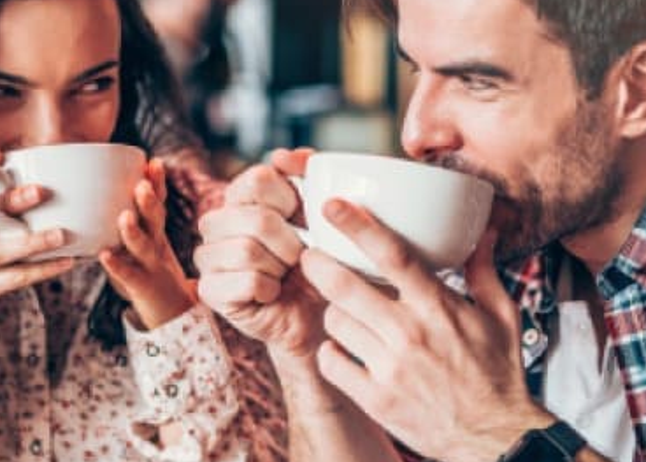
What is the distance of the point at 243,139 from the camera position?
22.6 ft

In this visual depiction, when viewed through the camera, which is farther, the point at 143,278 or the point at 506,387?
the point at 143,278

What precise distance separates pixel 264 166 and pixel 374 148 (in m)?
4.80

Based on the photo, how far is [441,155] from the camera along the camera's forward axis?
4.91 feet

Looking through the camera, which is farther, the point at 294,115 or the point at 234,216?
the point at 294,115

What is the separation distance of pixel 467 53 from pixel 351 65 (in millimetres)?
4824

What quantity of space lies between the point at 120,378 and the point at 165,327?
0.16m

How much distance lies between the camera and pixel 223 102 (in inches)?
287

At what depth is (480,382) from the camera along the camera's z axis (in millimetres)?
1280

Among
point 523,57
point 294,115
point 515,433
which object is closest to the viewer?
point 515,433

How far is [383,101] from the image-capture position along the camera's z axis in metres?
6.37

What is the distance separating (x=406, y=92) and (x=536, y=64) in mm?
4906

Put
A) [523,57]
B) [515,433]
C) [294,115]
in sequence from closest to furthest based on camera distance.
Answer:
1. [515,433]
2. [523,57]
3. [294,115]

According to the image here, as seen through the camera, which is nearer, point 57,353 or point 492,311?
point 492,311

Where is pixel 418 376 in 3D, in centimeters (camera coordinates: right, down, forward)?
(8, 12, 128)

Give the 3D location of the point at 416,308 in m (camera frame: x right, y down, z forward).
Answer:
(0.07, 0.06, 1.27)

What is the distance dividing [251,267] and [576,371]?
422mm

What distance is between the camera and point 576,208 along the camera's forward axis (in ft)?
5.10

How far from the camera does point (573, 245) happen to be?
165 cm

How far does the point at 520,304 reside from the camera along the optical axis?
5.49 feet

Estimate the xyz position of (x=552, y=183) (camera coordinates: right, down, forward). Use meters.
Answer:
(0.22, -0.05, 1.53)

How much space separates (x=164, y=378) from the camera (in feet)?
5.13

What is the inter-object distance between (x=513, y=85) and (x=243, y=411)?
0.44 m
